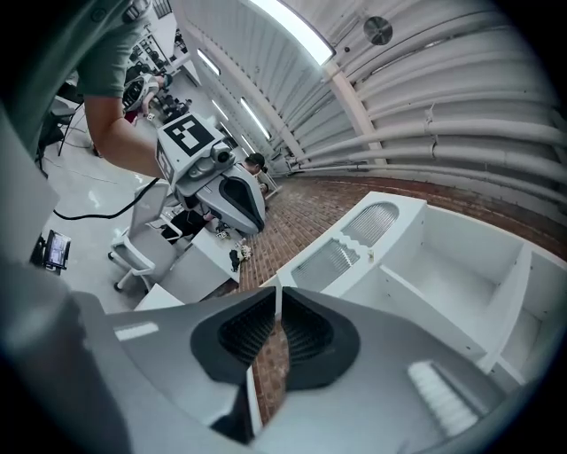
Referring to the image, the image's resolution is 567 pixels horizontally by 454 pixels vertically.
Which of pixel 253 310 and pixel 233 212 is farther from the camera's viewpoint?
pixel 233 212

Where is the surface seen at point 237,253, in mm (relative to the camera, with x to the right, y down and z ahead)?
(-606, 397, 1717)

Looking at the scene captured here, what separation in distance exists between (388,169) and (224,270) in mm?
1966

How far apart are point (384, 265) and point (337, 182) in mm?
1630

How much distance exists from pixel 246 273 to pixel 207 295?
55.7cm

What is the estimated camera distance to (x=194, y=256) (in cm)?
116.3

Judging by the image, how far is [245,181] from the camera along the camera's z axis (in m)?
0.197

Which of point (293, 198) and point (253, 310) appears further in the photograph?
point (293, 198)

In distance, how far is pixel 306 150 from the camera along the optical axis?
276.8 cm

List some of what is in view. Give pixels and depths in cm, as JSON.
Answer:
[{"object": "door", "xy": [354, 245], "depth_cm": 49.6}]

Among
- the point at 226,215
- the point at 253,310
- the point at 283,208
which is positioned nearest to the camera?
the point at 253,310

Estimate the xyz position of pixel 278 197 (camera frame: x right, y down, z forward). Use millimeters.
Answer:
(-106, -599, 3023)

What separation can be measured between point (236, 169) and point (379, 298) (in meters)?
0.677

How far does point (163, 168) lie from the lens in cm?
15.0

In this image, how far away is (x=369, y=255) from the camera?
1.357 ft

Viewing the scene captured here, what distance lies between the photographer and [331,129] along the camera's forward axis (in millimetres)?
1751

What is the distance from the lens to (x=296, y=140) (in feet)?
9.392

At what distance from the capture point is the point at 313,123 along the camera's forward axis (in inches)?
78.22
